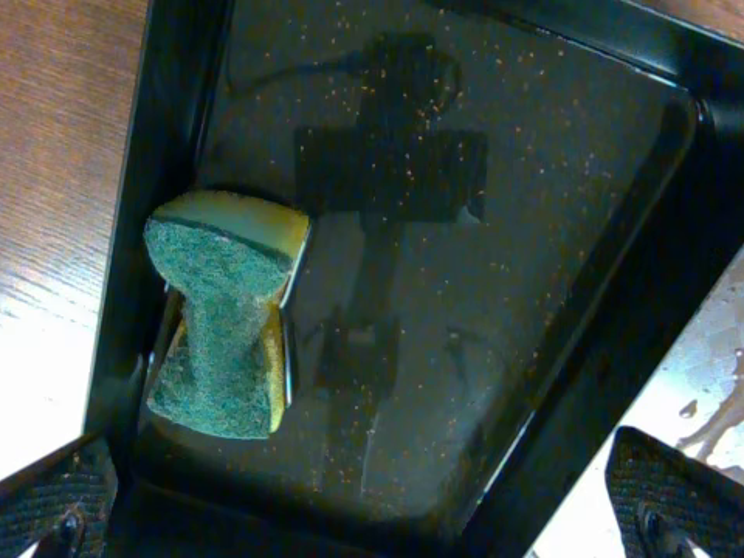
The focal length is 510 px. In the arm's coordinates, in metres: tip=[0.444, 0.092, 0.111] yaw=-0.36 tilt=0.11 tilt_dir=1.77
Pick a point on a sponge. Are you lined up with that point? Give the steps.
Sponge: pixel (227, 239)
Spot straight below the gripper: (380, 260)
Offset right in the image ≈ -0.050 m
Offset up in the image ≈ 0.017 m
Image right, in the arm's axes = (cos(yaw), sin(yaw)) = (cos(-0.36), sin(-0.36)) = (0.936, -0.352)
Image up, in the arm's axes = (-sin(yaw), cos(yaw)) = (0.352, 0.936)
Move = offset right * image right + offset up * image up = -0.050 * (0.936, -0.352) + 0.017 * (0.352, 0.936) = (-0.041, 0.034) m
Goal = tip + move = (0.444, 0.092) + (-0.041, 0.034) = (0.403, 0.126) m
Distance to move = sqrt((-0.041)^2 + 0.034^2) = 0.053 m
Lined up (within 0.02 m)? 0.053 >= 0.02, so no
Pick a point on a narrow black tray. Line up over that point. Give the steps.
Narrow black tray: pixel (613, 148)
Spot straight below the gripper: (380, 260)
Offset right in the image ≈ 0.085 m
Offset up in the image ≈ 0.046 m
Image right, in the arm's axes = (cos(yaw), sin(yaw)) = (cos(-0.36), sin(-0.36)) = (0.936, -0.352)
Image up, in the arm's axes = (-sin(yaw), cos(yaw)) = (0.352, 0.936)
Move = offset right * image right + offset up * image up = 0.085 * (0.936, -0.352) + 0.046 * (0.352, 0.936) = (0.096, 0.013) m
Goal = tip + move = (0.444, 0.092) + (0.096, 0.013) = (0.540, 0.105) m
Distance to move = sqrt(0.096^2 + 0.013^2) = 0.097 m
Lined up already (within 0.02 m)? 0.097 >= 0.02, so no
